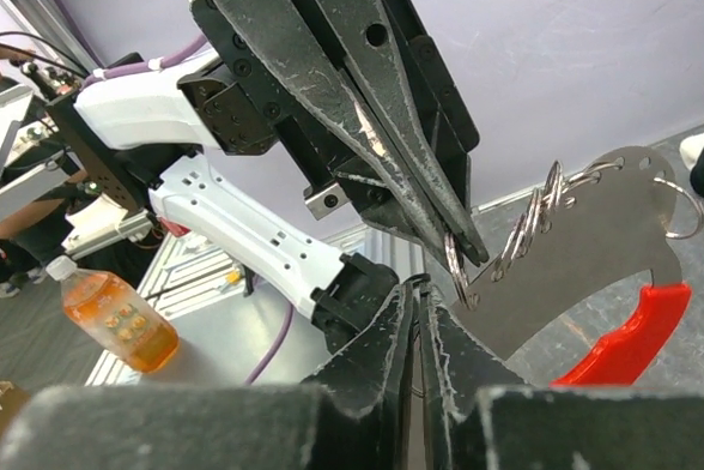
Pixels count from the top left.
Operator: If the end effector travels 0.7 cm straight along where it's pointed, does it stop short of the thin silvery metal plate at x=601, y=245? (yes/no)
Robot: Yes
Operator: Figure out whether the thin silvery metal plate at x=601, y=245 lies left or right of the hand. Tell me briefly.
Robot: My answer: right.
